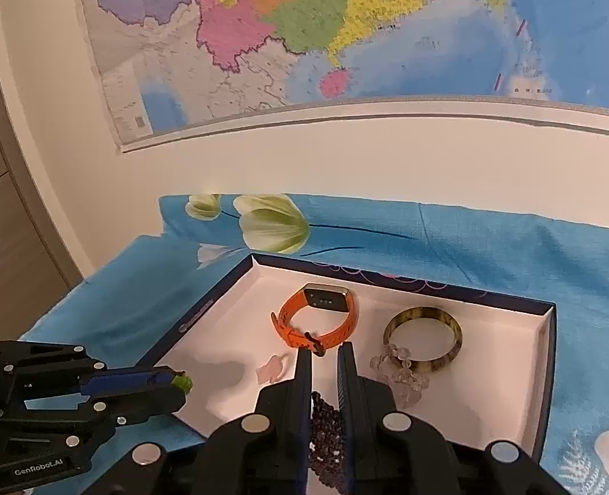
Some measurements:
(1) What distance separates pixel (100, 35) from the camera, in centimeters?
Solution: 47.3 centimeters.
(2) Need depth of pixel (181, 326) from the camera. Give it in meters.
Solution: 0.303 meters.
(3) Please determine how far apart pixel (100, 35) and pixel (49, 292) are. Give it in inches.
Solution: 41.8 inches.
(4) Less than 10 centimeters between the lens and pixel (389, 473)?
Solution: Yes.
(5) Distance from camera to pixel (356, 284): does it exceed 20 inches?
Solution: No.
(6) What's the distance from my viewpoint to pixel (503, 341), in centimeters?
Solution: 22.9 centimeters.
